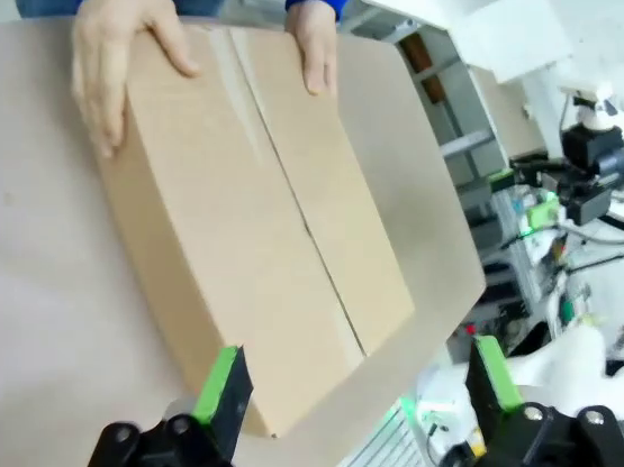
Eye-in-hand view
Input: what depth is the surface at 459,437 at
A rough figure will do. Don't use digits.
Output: eighty centimetres
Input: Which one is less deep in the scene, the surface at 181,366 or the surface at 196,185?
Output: the surface at 196,185
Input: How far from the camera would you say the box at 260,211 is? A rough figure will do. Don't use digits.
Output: thirty-four centimetres
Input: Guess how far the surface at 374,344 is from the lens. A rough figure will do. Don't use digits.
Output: forty centimetres
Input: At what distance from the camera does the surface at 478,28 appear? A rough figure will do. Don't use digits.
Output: one hundred eighty-two centimetres
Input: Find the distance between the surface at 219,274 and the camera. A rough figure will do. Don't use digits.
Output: thirty centimetres
